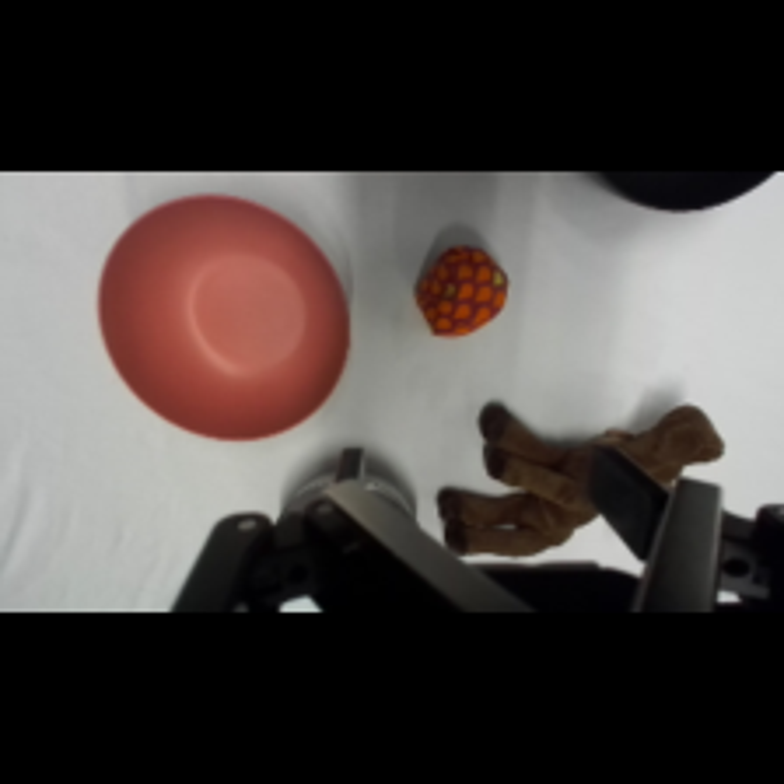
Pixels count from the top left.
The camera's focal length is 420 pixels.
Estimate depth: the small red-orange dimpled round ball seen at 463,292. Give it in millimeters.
309 mm from the camera.
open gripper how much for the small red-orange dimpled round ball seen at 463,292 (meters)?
The small red-orange dimpled round ball seen at 463,292: about 0.066 m.
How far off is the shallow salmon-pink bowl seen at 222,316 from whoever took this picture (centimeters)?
The shallow salmon-pink bowl seen at 222,316 sits about 35.3 cm away.
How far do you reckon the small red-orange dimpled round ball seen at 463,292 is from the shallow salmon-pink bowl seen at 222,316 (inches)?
Just about 7.8 in.
